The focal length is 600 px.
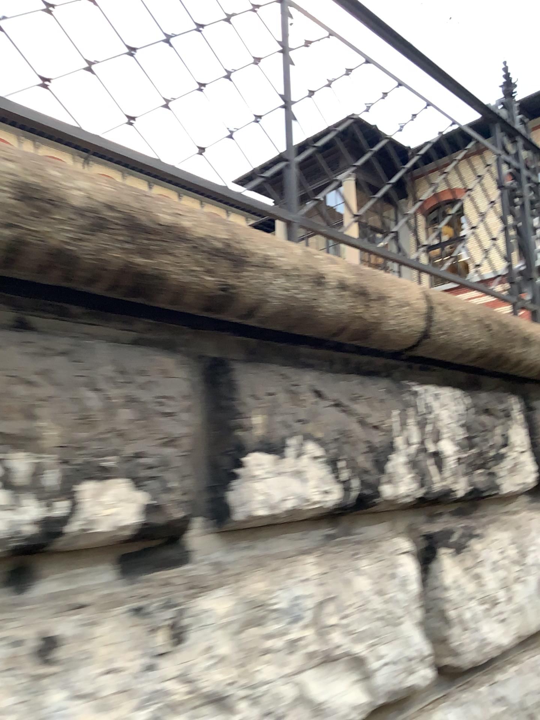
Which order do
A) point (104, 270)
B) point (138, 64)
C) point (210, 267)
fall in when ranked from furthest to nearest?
point (138, 64)
point (210, 267)
point (104, 270)

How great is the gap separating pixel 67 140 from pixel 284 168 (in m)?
0.63

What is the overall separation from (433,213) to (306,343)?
3.17ft

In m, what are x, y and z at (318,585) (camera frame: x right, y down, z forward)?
(0.10, 0.49, 1.27)

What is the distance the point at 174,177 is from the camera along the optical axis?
131 cm

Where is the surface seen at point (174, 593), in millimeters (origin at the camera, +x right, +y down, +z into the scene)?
(-165, 422, 1048)

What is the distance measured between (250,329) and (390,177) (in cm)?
94

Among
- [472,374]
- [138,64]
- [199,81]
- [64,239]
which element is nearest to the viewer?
[64,239]

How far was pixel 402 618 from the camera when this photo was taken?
4.76ft

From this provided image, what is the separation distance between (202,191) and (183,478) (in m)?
0.64

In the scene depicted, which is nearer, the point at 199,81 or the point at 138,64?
the point at 138,64

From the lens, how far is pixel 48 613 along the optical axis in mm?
897

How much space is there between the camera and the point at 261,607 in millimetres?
1148

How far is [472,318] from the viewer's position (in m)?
1.74

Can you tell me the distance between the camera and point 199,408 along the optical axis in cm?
117

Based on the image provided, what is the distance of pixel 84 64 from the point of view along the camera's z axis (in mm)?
1194

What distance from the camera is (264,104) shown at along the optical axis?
1603 mm

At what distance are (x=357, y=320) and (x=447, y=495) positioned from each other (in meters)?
0.73

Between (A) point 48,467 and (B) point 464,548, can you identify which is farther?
(B) point 464,548

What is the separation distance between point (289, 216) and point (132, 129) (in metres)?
0.47

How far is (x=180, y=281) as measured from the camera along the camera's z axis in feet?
3.42

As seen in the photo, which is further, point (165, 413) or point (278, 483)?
point (278, 483)

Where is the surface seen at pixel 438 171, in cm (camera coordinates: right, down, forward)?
(64, -68, 226)
